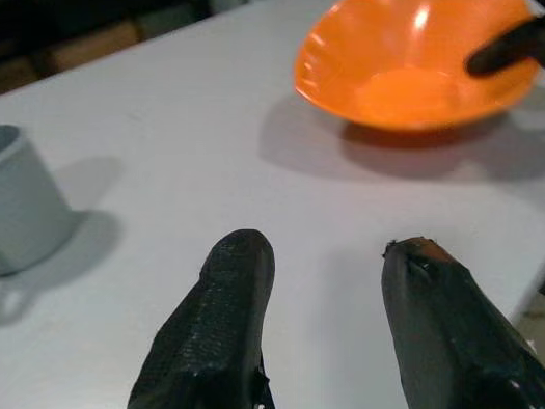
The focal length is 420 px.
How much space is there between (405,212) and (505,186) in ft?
0.245

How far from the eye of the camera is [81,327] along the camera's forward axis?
0.252 meters

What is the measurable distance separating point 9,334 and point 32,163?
10.8cm

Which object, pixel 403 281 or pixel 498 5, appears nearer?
pixel 403 281

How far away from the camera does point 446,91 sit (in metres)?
0.380

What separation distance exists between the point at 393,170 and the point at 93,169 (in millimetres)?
269

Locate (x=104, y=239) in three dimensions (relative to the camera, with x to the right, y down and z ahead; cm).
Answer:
(-12.3, 2.6, 31.5)

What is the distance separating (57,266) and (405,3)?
1.253ft

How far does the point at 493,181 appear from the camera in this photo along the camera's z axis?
0.297 m

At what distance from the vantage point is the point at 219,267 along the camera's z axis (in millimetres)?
78

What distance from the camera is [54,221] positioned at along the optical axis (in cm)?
30.2

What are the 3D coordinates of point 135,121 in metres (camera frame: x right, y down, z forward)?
(-0.148, -0.089, 0.470)

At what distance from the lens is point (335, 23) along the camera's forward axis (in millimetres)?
410

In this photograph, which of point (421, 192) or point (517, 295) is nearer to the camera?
point (517, 295)

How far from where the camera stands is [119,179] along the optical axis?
1.240 feet

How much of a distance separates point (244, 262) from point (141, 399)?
3.0cm

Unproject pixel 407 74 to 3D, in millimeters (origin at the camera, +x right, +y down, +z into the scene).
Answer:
(132, -128, 415)

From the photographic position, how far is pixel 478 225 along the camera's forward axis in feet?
0.869

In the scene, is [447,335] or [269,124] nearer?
[447,335]

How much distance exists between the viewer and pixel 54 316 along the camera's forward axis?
26.2cm

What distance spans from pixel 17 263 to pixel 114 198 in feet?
0.294

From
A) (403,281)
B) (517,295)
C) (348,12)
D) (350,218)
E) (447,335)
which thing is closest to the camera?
(447,335)

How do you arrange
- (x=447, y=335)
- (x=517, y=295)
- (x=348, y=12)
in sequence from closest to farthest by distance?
(x=447, y=335)
(x=517, y=295)
(x=348, y=12)
